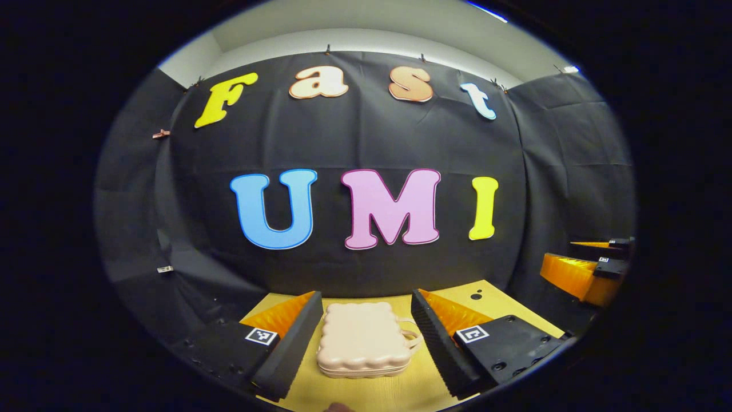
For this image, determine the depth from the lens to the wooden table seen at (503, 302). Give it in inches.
21.4 inches
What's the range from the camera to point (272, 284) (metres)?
0.697 metres
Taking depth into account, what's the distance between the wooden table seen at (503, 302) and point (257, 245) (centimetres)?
109.7 centimetres
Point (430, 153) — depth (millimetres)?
668 millimetres
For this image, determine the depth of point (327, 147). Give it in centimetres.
61.7 centimetres
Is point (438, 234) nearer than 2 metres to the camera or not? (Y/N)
Y
